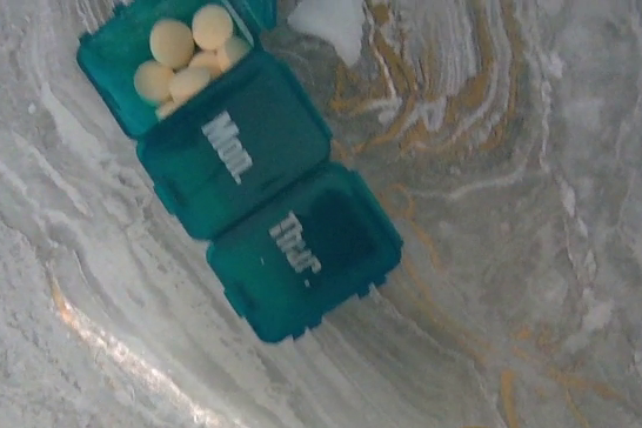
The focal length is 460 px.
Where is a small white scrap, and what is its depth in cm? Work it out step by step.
Location: (327, 22)
Opposite edges: (299, 32), (362, 32)
Size in pixels = 362 - 299 = 63 px
Actual size ≈ 1.7 cm
Distance from the camera = focal length · actual size / size in pixels = 460 · 1.7 / 63 = 12.4 cm
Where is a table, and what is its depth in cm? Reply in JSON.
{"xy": [521, 234], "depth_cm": 12.0}
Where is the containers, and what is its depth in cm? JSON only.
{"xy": [245, 156], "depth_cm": 10.2}
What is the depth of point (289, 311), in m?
0.107
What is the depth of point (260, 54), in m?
0.102
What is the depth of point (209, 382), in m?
0.135
